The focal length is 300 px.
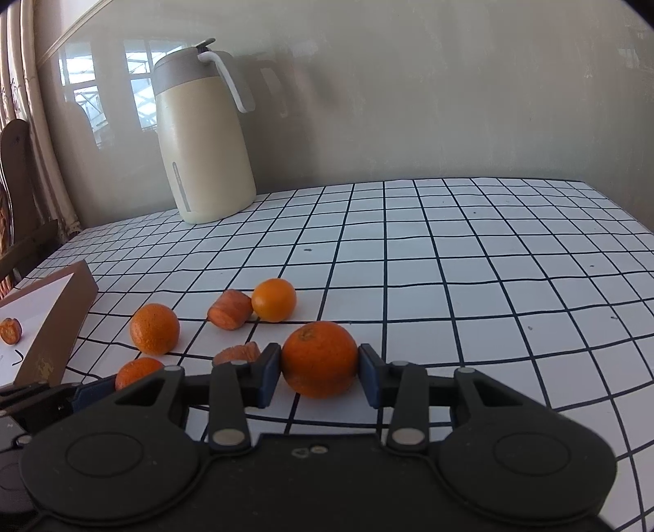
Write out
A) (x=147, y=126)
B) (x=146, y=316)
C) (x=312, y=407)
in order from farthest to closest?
(x=147, y=126)
(x=146, y=316)
(x=312, y=407)

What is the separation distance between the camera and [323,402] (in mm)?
159

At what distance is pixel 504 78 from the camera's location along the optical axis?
34.8 centimetres

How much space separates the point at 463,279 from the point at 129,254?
44.9cm

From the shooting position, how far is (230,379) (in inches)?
3.27

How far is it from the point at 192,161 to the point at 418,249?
328 mm

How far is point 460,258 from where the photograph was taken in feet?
0.83

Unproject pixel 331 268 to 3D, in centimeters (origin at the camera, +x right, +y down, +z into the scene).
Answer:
(0.9, -0.9, 27.5)

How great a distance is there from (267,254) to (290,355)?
20.6cm

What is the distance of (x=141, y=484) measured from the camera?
0.124 feet

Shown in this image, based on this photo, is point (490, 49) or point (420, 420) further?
point (490, 49)

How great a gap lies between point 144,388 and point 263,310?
13.9cm

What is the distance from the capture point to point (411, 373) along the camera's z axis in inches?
3.48

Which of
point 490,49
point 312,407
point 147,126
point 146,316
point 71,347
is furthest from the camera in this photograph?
point 147,126

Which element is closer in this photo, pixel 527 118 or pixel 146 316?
pixel 146 316

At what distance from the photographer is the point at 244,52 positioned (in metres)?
0.41

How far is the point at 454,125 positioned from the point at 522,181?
142 mm

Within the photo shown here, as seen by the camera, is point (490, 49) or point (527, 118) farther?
point (527, 118)

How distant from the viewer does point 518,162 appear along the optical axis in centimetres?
41.8

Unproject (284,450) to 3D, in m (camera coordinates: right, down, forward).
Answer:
(-0.007, 0.034, 0.054)

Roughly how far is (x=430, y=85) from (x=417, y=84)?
0.02 meters

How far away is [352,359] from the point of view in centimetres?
12.9

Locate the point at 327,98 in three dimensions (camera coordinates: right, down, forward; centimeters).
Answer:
(1.0, -29.3, 43.5)
